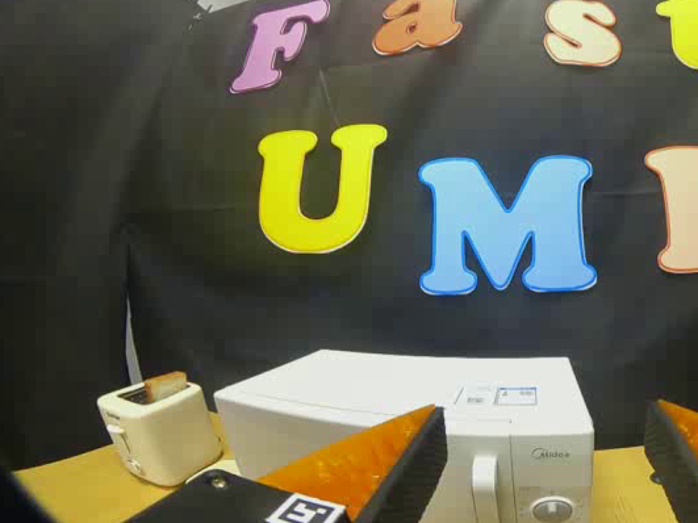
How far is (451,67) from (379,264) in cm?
51.1

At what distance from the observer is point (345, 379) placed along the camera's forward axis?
498mm

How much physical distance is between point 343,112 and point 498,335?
2.155 ft

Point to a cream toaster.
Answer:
[159, 431]

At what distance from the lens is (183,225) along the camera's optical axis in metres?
1.09

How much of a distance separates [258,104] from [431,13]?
51.0cm

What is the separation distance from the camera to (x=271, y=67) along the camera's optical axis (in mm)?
1080

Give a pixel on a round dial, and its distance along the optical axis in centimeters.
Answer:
[554, 510], 29.0 centimeters

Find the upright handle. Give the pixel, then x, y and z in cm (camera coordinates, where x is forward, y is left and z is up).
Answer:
[484, 506], at (30.5, -8.7, -24.3)

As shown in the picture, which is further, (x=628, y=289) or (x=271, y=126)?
(x=271, y=126)

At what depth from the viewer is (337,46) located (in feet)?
3.29

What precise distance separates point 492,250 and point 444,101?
1.241 feet

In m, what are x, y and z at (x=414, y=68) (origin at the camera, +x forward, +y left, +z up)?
(0.893, -0.112, 0.497)

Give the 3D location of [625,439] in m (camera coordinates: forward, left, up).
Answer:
(0.628, -0.474, -0.408)

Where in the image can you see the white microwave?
(448,386)

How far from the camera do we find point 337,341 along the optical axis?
0.90 m

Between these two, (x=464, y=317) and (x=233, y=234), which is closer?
(x=464, y=317)

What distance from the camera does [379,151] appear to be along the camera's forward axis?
897mm

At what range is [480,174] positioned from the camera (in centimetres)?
78.8

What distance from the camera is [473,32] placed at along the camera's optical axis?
834 mm
